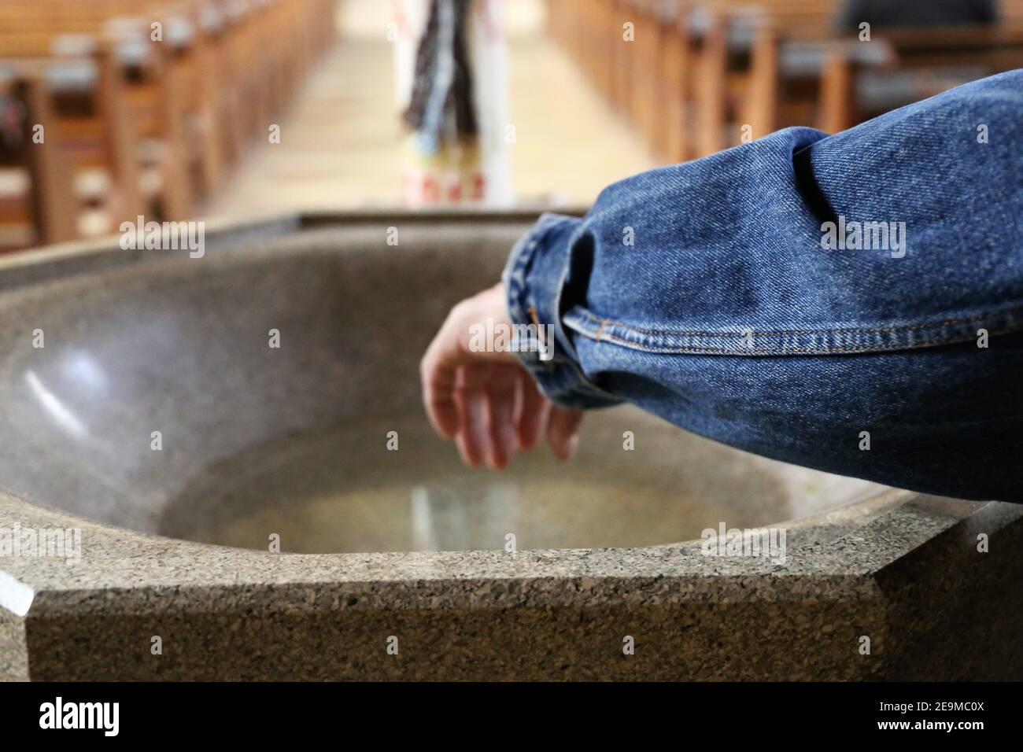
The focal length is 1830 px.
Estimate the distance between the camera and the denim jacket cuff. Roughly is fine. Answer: 1.03m
